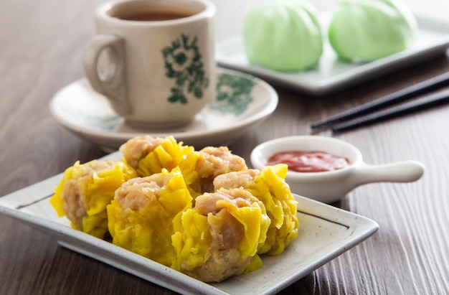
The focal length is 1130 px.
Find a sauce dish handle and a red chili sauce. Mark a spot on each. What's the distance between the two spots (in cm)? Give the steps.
Sauce dish handle: pixel (387, 172), depth ≈ 62.2 cm
Red chili sauce: pixel (308, 161), depth ≈ 65.1 cm
Offset across the image ≈ 4.2 cm
Depth offset = 65.1 - 62.2 = 2.9 cm
Straight-line distance = √(offset across the image² + depth offset²) = √(4.2² + 2.9²) = 5.1 cm
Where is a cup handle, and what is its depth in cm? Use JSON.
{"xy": [110, 74], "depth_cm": 73.2}
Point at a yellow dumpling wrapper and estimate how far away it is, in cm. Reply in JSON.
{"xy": [148, 214], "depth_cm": 54.9}
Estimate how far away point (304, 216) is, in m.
0.579
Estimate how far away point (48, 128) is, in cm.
79.0
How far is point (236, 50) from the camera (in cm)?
91.3
